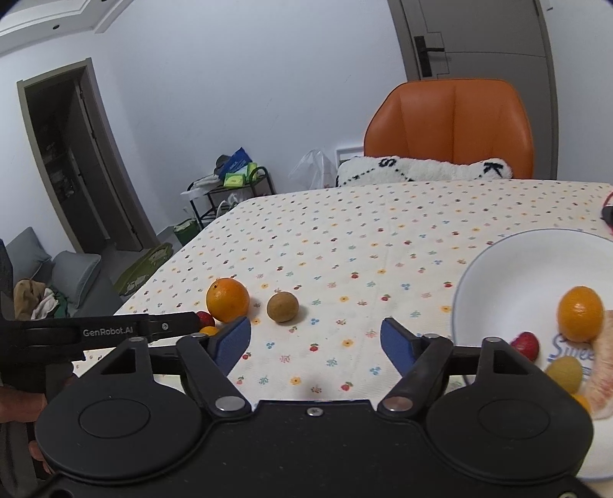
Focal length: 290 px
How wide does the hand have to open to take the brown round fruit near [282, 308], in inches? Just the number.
1.1
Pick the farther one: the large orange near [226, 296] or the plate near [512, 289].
large orange
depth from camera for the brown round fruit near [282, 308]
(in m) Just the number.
0.232
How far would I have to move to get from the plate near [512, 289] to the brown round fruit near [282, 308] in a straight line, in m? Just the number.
0.185
